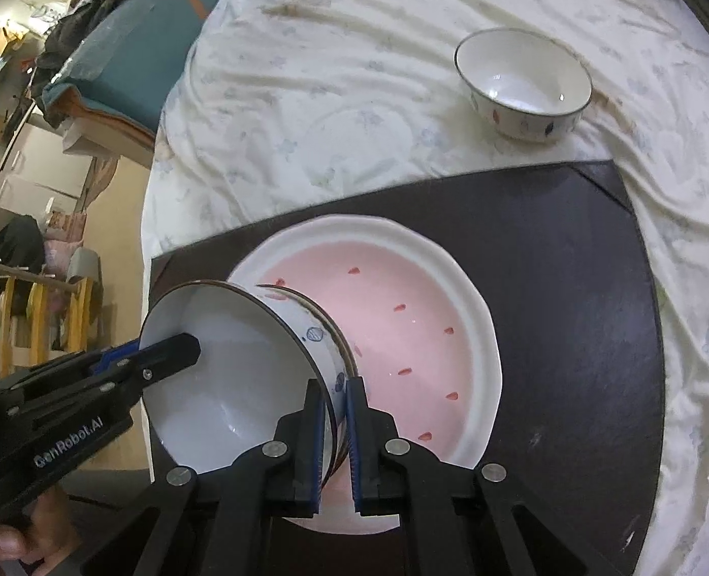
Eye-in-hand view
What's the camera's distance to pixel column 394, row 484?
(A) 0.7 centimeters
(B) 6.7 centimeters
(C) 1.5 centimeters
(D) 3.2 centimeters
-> (B)
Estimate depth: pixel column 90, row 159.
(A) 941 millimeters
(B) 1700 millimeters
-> (B)
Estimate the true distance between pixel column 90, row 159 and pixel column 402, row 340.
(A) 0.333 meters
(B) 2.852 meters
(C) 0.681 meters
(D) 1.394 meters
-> (B)
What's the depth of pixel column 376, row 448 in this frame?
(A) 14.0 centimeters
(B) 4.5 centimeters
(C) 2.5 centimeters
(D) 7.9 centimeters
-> (D)
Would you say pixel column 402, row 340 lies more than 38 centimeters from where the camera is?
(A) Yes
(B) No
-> (B)
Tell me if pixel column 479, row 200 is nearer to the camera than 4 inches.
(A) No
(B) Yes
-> (A)
